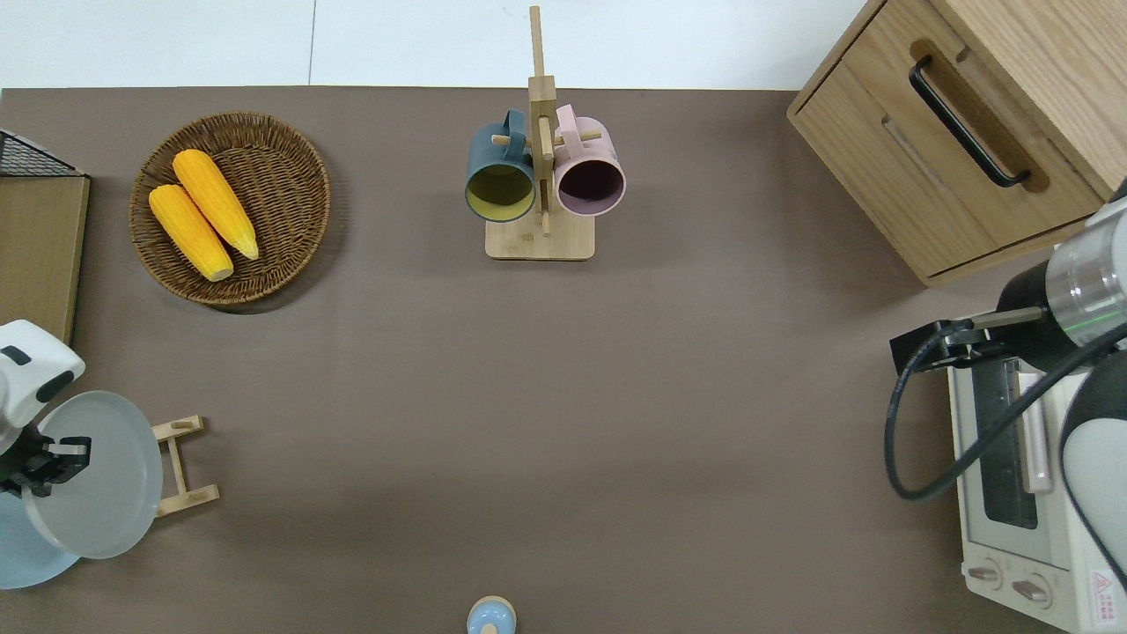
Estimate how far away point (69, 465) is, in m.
0.564
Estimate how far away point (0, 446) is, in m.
0.465
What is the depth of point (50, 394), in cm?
49.6
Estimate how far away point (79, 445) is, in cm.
57.1
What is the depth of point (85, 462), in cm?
56.8
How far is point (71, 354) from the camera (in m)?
0.508
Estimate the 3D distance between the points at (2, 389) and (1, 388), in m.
0.001
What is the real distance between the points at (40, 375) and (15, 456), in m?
0.077
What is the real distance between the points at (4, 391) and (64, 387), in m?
0.054
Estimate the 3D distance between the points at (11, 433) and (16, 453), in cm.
4.1
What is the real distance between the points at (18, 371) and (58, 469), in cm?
15.1
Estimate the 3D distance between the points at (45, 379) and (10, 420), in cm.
3.8
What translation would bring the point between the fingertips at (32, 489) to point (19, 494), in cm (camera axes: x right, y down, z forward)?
-0.2, 0.2, -1.2
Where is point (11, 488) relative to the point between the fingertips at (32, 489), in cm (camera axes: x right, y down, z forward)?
0.6, -0.9, -3.0
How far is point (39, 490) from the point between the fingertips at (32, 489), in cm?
3.3
